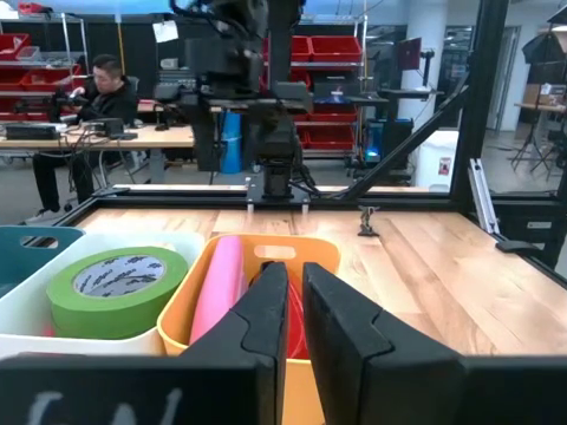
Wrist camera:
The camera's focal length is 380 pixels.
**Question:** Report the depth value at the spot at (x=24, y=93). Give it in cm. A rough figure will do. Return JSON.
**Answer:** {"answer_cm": 345}

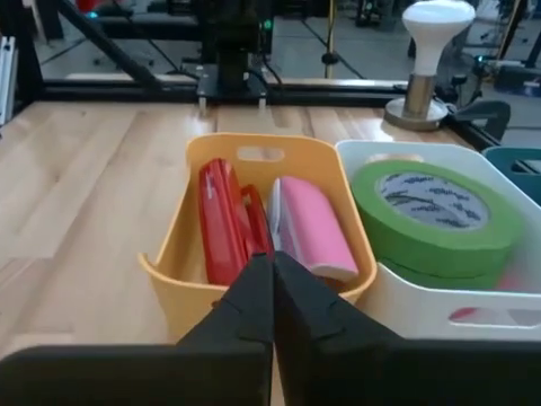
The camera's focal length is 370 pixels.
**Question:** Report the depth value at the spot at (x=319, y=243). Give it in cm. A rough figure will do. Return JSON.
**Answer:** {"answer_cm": 23}

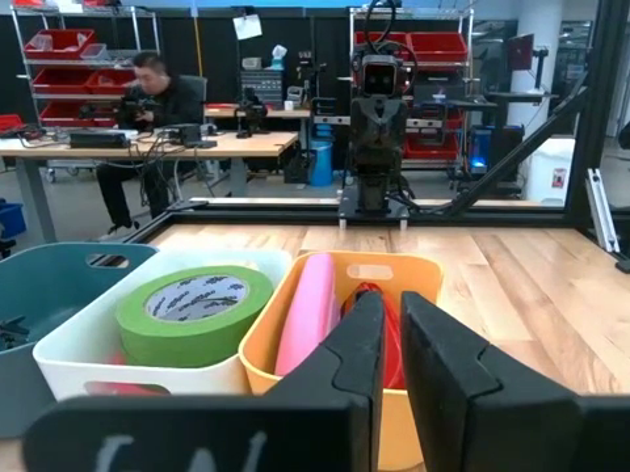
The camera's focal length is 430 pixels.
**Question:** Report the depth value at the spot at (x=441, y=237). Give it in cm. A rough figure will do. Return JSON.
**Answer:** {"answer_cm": 69}

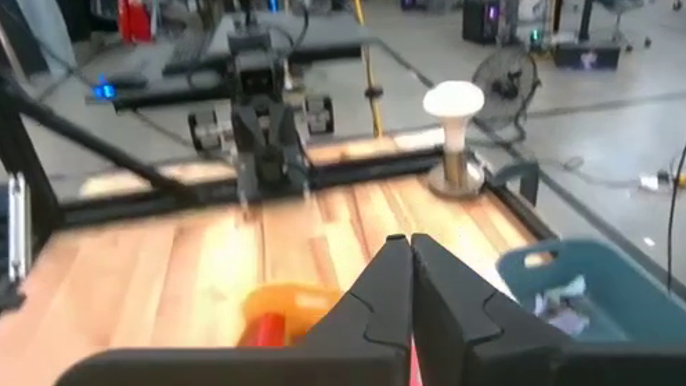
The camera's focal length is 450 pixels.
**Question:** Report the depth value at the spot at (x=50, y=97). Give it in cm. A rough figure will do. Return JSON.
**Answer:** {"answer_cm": 392}

